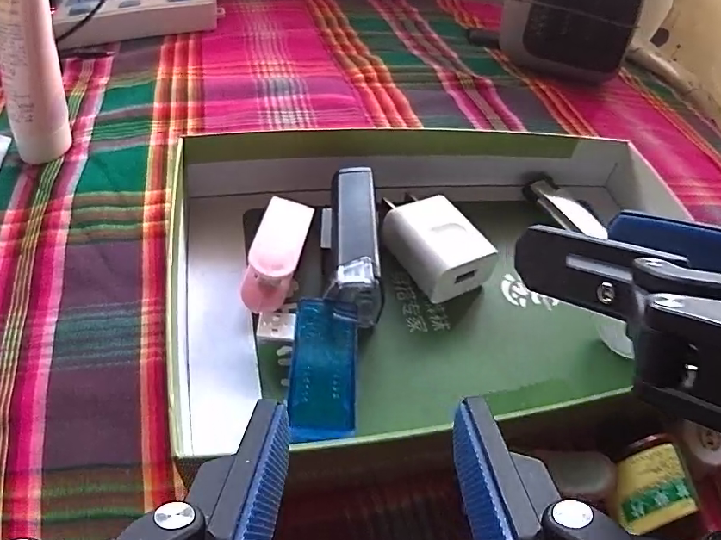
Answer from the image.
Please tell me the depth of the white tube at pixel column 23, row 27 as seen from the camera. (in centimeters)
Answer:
The white tube at pixel column 23, row 27 sits about 19.0 centimeters away.
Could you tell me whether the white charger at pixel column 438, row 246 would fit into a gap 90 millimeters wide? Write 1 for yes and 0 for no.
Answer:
1
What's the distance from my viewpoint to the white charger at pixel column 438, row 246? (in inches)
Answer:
Approximately 8.2 inches.
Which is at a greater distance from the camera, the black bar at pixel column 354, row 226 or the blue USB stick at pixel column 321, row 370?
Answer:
The black bar is further.
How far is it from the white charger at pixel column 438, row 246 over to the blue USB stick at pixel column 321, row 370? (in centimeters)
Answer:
Approximately 7.2 centimeters.
